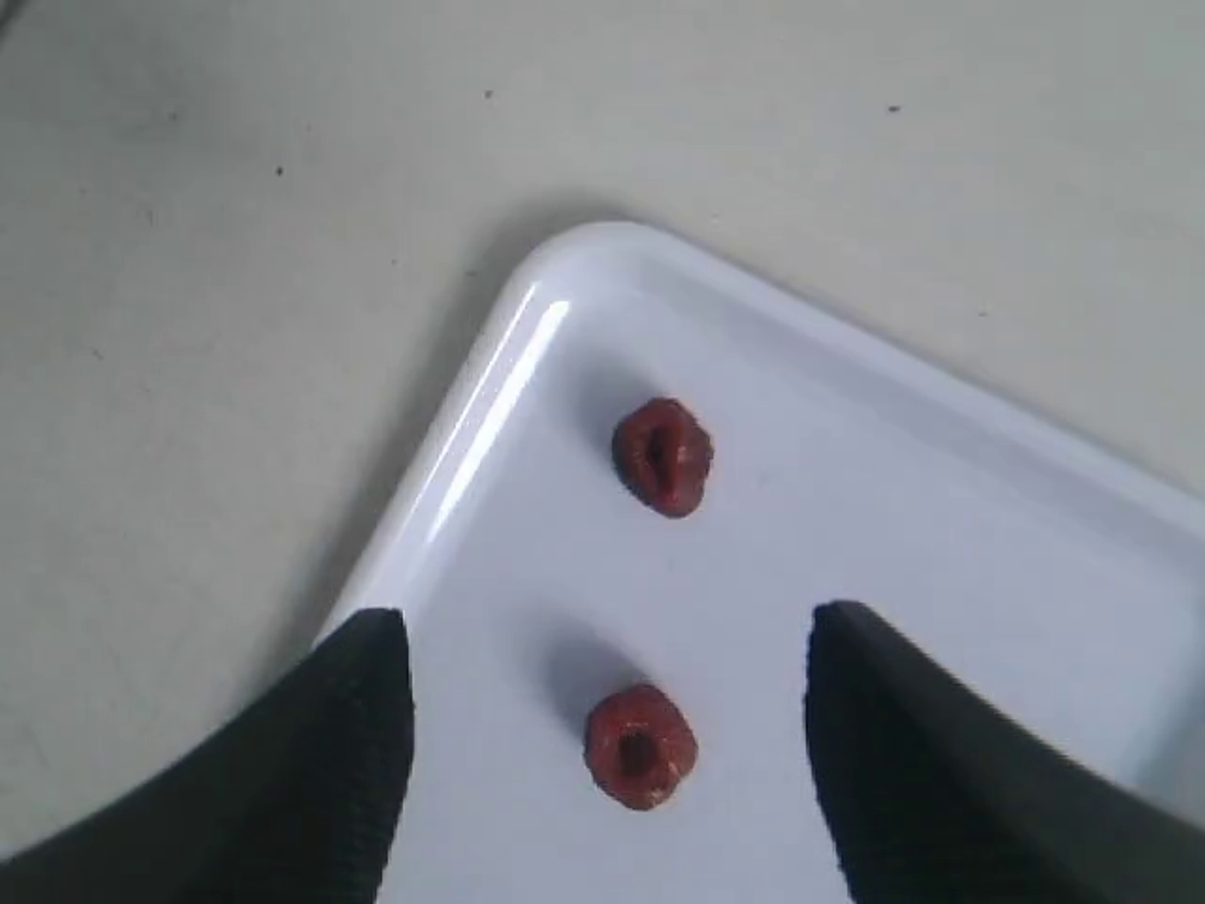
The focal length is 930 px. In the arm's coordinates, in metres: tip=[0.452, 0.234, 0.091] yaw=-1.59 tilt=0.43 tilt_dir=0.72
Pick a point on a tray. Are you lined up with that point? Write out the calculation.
Tray: pixel (876, 481)
Spot straight below the gripper: (731, 538)
Offset right in the picture ≈ 0.033 m
Offset up in the picture ≈ 0.016 m
Picture right, in the arm's axes = (cos(yaw), sin(yaw)) = (cos(-1.59), sin(-1.59)) = (-0.019, -1.000)
Picture up, in the arm's axes = (-sin(yaw), cos(yaw)) = (1.000, -0.019)
Move = offset right * picture right + offset up * picture up = 0.033 * (-0.019, -1.000) + 0.016 * (1.000, -0.019) = (0.015, -0.033) m
Goal = tip + move = (0.452, 0.234) + (0.015, -0.033) = (0.467, 0.201) m
Distance to move = sqrt(0.015^2 + (-0.033)^2) = 0.036 m
Lined up (within 0.02 m)? 0.036 >= 0.02, so no
